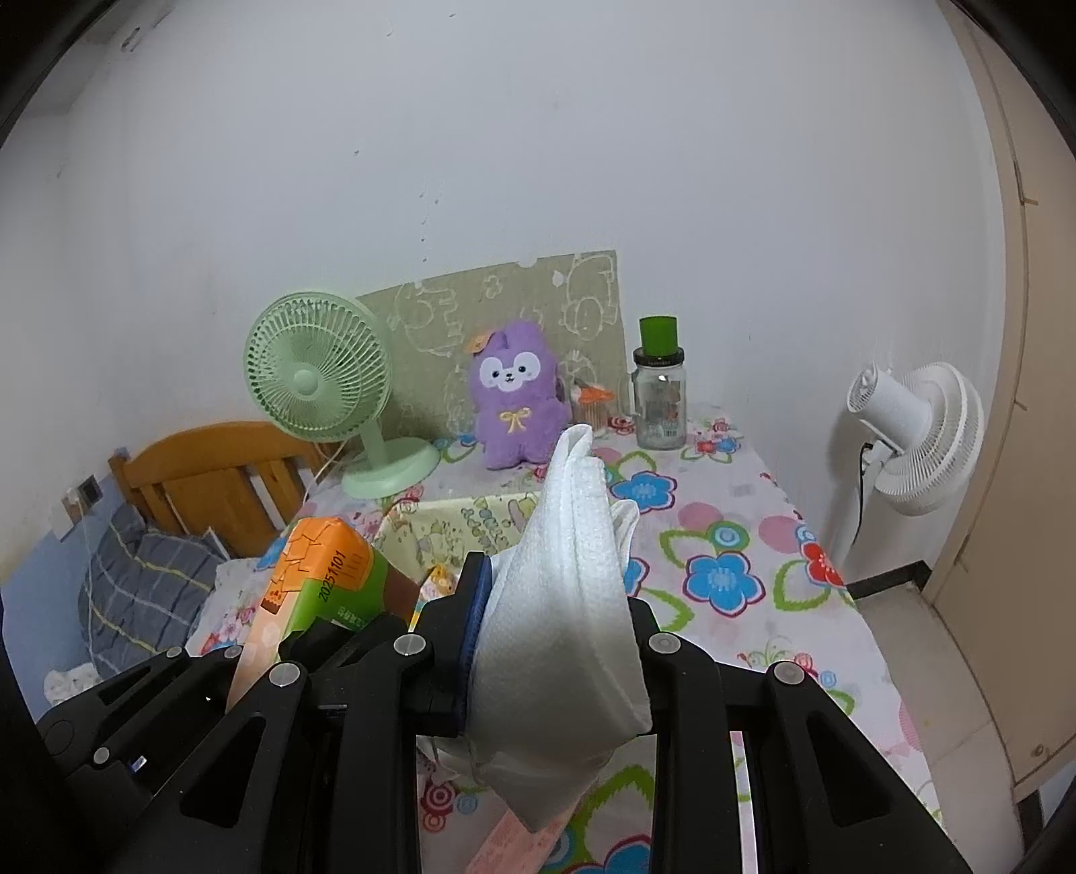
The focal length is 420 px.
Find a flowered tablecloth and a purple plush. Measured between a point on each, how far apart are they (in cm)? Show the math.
Flowered tablecloth: at (740, 538), depth ~ 39.8 cm
Purple plush: at (515, 404), depth ~ 58.2 cm
Gap in the image plane ~ 29.5 cm
Depth gap = 58.2 - 39.8 = 18.4 cm
Straight-line distance = sqrt(gap in the image plane**2 + depth gap**2) = sqrt(29.5**2 + 18.4**2) = 34.8 cm
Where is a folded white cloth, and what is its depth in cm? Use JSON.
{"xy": [572, 592], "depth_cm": 6.6}
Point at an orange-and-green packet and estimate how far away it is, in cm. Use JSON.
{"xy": [317, 572], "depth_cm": 10.2}
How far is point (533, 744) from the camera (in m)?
0.070
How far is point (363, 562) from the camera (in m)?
0.119
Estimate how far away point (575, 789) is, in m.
0.078
